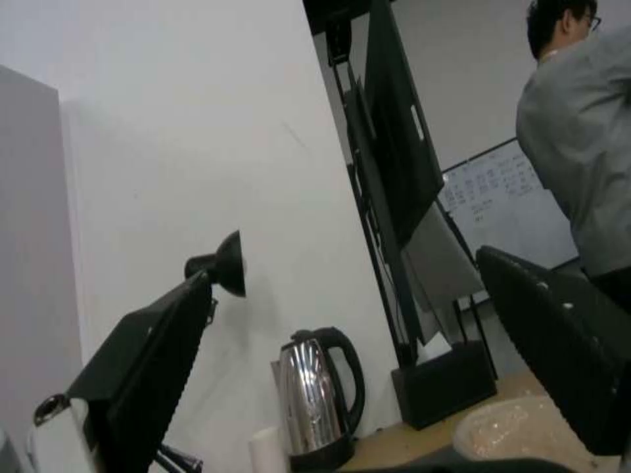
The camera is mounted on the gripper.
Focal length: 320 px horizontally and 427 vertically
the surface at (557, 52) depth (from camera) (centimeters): 117
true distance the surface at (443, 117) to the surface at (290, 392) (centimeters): 289
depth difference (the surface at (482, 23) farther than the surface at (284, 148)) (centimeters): 218
